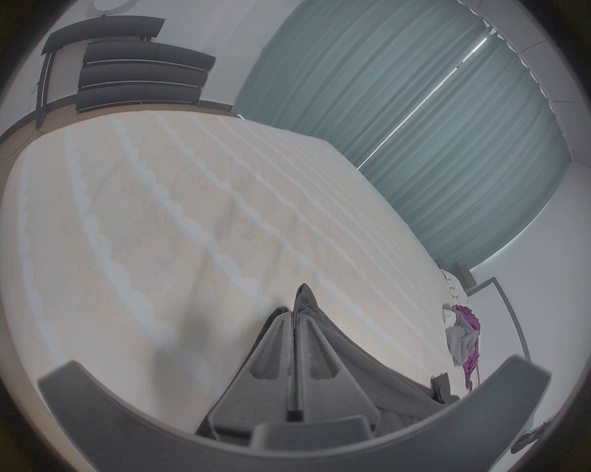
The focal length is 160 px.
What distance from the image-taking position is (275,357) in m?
0.057

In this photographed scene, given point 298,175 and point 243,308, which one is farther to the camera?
point 298,175

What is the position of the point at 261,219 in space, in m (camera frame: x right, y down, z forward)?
(-0.044, -0.022, 0.202)

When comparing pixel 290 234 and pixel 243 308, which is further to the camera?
pixel 290 234

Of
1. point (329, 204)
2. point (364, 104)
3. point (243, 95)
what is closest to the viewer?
point (329, 204)

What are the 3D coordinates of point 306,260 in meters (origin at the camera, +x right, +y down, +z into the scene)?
(0.014, 0.031, 0.205)

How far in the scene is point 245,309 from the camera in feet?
0.409

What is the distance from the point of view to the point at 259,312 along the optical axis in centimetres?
13.1

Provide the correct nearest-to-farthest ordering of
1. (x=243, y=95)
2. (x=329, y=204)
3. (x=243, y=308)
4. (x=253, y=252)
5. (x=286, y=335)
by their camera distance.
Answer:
(x=286, y=335) → (x=243, y=308) → (x=253, y=252) → (x=329, y=204) → (x=243, y=95)

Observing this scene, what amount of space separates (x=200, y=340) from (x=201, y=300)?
3.0 centimetres

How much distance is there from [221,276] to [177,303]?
0.142ft

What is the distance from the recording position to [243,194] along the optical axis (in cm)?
21.1

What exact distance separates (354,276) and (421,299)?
0.351 meters

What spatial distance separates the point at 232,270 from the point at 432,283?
0.867 metres

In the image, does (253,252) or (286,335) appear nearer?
(286,335)

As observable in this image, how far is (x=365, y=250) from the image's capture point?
332mm

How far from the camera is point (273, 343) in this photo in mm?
65

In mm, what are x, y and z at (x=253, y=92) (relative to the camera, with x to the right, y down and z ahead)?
(-459, -1581, 1349)

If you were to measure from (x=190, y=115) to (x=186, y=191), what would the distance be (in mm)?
241

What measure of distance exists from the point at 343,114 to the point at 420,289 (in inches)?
56.12

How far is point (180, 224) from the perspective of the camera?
0.435ft

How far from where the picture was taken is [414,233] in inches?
52.83

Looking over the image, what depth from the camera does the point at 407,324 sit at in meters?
0.265
